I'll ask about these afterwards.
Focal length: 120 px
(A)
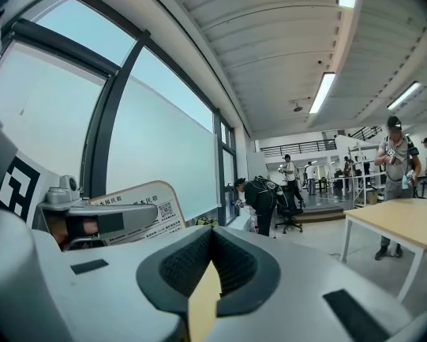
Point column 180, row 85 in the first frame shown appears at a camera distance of 4 ft.
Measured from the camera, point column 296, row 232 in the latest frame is 7 ft away.
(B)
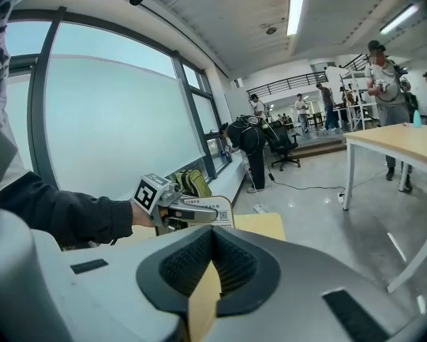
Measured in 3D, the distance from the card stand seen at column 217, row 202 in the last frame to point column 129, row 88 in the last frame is 4 ft.
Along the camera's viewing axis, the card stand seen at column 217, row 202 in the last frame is 1 ft out.
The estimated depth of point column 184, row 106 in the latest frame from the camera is 5 ft.
